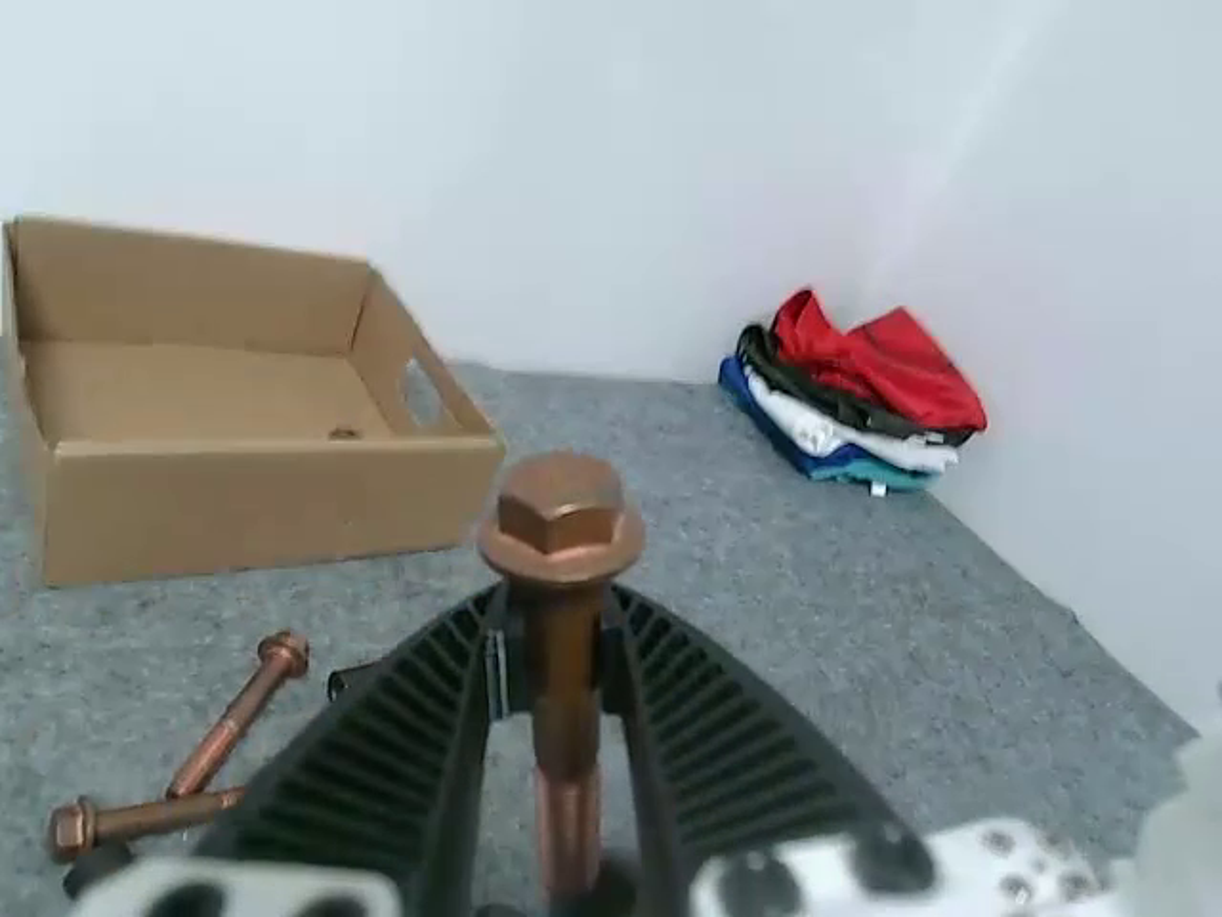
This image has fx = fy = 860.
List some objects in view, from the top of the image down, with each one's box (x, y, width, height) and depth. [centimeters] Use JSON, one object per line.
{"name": "brown cardboard box", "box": [4, 218, 500, 367], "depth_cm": 45.2}
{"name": "red cloth", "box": [771, 288, 216, 142], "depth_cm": 75.2}
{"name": "black cloth", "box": [737, 325, 237, 120], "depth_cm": 74.6}
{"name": "blue cloth", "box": [718, 355, 220, 136], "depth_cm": 70.0}
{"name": "white cloth", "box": [743, 365, 216, 109], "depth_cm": 67.7}

